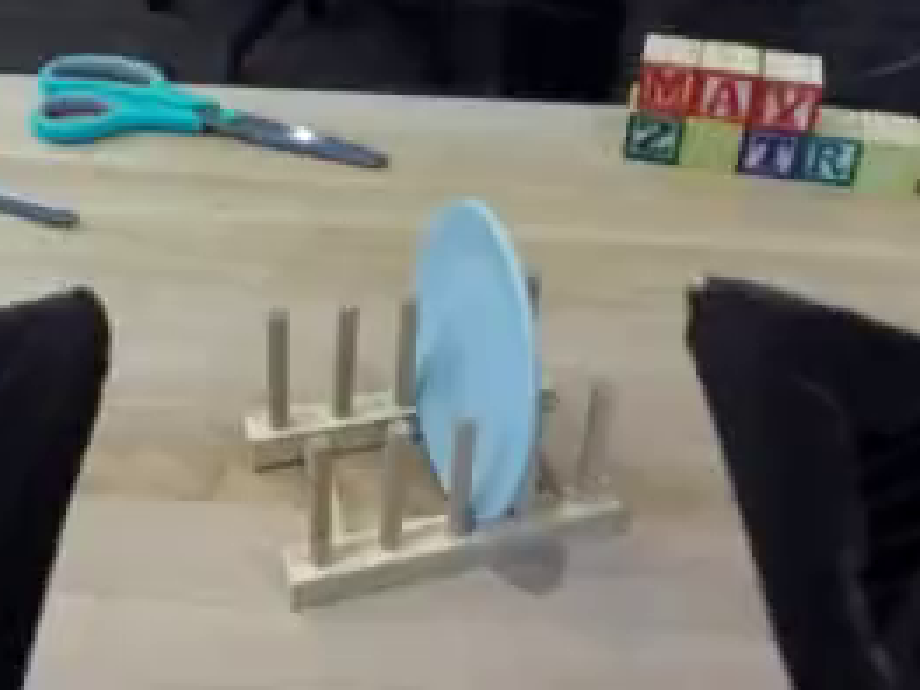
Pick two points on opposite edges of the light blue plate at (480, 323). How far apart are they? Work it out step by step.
Real size ≈ 11.2 cm
Edges: (479, 204), (479, 520)
Size in pixels = 520 - 204 = 316 px
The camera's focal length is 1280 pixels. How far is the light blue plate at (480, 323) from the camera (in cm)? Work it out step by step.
Depth = focal length * real size / size in pixels = 1280 * 11.2 / 316 = 45.4 cm
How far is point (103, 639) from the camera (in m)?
0.439
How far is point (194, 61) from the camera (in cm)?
261.8
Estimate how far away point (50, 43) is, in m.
2.665
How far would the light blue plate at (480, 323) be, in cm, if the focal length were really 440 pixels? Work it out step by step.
Depth = focal length * real size / size in pixels = 440 * 11.2 / 316 = 15.6 cm
